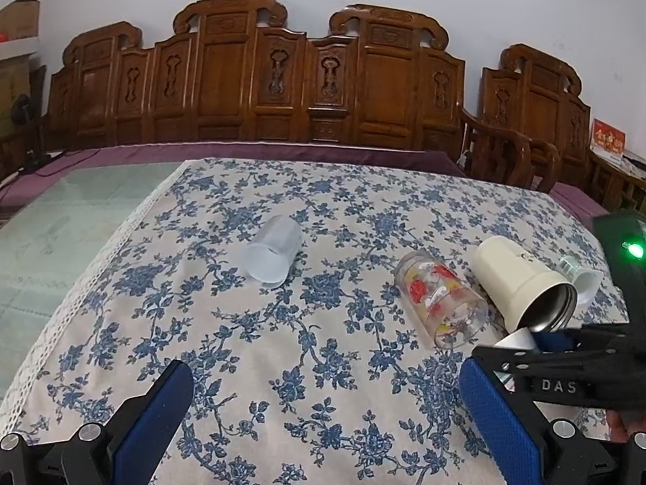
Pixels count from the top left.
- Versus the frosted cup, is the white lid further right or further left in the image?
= right
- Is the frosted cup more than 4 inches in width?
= nope
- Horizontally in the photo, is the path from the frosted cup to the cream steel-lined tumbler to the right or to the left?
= right
